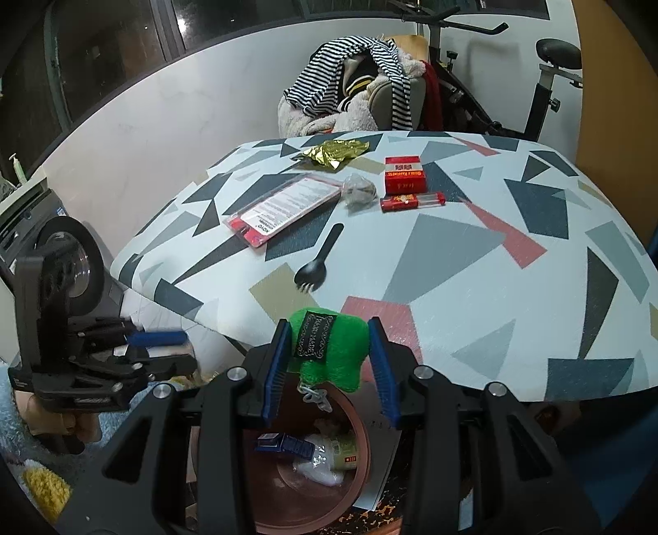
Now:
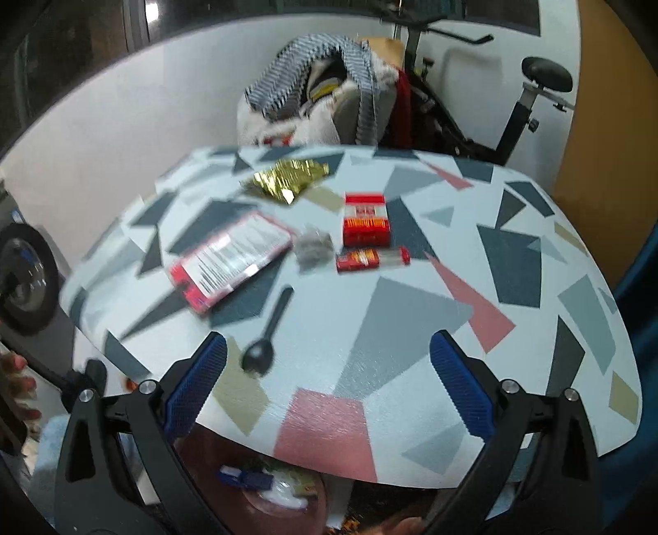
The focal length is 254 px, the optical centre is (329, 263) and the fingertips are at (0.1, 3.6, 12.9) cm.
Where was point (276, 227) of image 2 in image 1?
[325, 184]
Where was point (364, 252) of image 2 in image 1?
[405, 196]
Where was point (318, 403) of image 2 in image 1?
[367, 307]
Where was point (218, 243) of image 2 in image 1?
[273, 199]
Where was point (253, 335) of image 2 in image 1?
[306, 260]
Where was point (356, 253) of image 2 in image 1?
[398, 196]
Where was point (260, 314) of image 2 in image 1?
[313, 245]
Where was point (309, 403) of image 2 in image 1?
[359, 307]
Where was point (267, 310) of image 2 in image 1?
[319, 241]
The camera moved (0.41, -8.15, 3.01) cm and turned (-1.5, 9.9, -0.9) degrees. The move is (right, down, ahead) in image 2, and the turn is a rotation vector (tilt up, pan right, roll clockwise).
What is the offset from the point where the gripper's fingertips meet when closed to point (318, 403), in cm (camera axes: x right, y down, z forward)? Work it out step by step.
Match in image 1: (367, 307)
Lens distortion: too large to triangulate
Estimated depth ~ 18.6 cm
Right of the camera ~ -0.9 cm
Down from the camera ~ 11.4 cm
From the fingertips = (right, down, depth) - fingertips = (-0.9, 11.4, 18.6) - (0.1, 3.6, 12.9) = (-1.0, 7.8, 5.7) cm
Would the fingertips close on that exact spot? no
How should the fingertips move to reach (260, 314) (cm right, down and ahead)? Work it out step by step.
Match in image 1: (313, 245)
Lens distortion: small
With the camera's turn undone = (313, 245) rotated by (1.5, -9.9, 0.9) degrees = (268, 237)
Parallax in y = 237 - 314 = -77 px
Pixels from centre = 237 - 263 = -26 px
Depth = (focal length * move down - pixels from centre * move ahead) / parallax = (254 * (-8.15) - (-26) * 3.01) / (-77) = (-2070.1 - (-78.26)) / (-77) = -1991.84 / (-77) = 25.9 cm
Right of the camera ~ -7.2 cm
Down from the camera ~ 5.4 cm
From the fingertips = (right, down, depth) - fingertips = (-7.2, 5.4, 25.9) - (0.1, 3.6, 12.9) = (-7.3, 1.8, 13.0) cm
Would the fingertips close on that exact spot? no
